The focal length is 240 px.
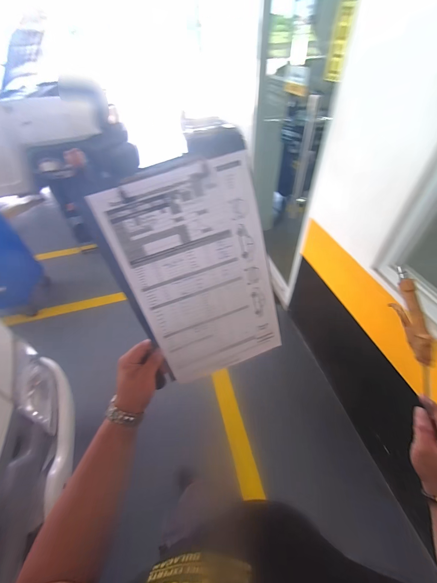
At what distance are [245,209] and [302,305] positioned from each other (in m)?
1.421

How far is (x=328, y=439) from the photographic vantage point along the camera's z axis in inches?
58.65

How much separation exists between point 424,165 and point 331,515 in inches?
65.95

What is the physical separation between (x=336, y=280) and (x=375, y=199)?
1.468 feet

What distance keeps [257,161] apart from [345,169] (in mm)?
1263

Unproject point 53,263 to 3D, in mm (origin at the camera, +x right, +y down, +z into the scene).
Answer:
(-1550, -264, 2261)

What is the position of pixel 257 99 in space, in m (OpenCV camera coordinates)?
(0.268, -1.333, 1.670)

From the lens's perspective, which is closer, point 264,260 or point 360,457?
point 264,260

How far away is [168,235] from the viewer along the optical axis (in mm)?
338

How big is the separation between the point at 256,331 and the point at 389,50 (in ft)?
2.904

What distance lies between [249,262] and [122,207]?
19.7cm

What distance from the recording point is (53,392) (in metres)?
1.040

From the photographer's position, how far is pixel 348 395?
4.344ft

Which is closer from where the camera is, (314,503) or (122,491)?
(122,491)

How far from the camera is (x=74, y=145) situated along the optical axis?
2.140 metres

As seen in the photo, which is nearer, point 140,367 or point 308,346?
point 140,367

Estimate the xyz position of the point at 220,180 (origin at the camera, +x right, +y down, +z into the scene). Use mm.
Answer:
(3, -150, 324)

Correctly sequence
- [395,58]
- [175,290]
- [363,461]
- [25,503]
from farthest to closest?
[363,461] → [25,503] → [395,58] → [175,290]

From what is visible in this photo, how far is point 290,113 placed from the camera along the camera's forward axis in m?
1.873

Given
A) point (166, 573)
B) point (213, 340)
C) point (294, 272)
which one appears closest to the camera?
point (166, 573)

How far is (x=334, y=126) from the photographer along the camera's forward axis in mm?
989

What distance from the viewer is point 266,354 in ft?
6.452

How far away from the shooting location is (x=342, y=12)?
876mm
